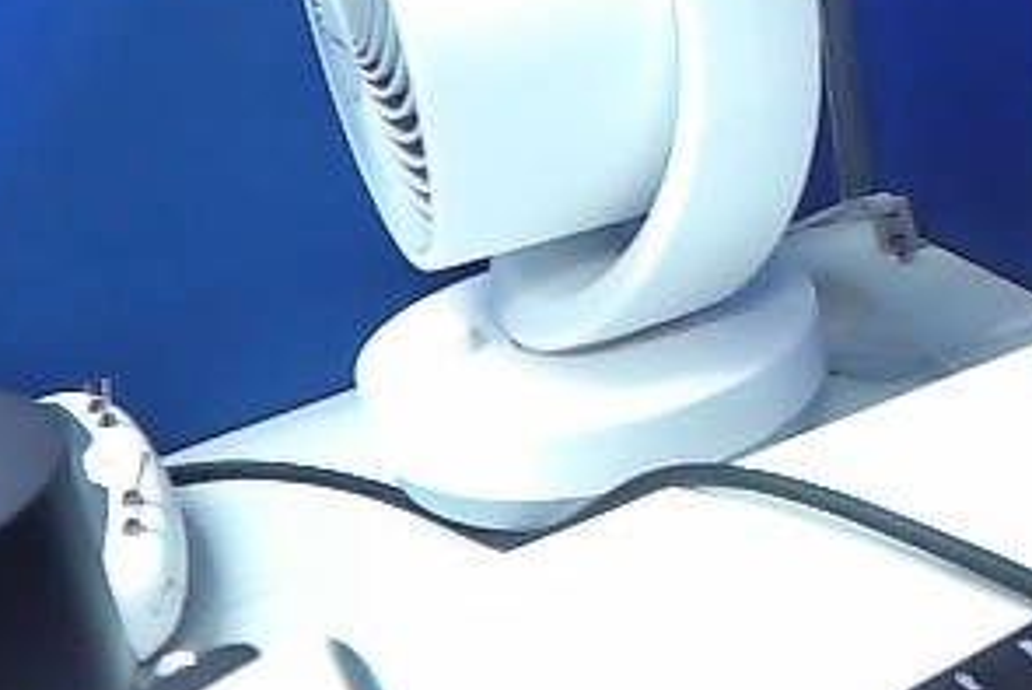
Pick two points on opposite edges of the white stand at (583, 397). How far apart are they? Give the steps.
Actual size: about 19.3 cm
Opposite edges: (370, 410), (820, 384)
Size in pixels = sqrt((820 - 370)^2 + (410 - 384)^2) = 451 px
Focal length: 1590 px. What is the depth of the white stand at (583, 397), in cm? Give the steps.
Distance = focal length * actual size / size in pixels = 1590 * 19.3 / 451 = 68.0 cm
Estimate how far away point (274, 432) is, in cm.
80.1
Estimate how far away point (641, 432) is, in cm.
61.4
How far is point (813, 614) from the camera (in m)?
0.482
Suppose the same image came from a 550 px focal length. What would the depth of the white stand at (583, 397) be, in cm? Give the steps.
Distance = focal length * actual size / size in pixels = 550 * 19.3 / 451 = 23.5 cm
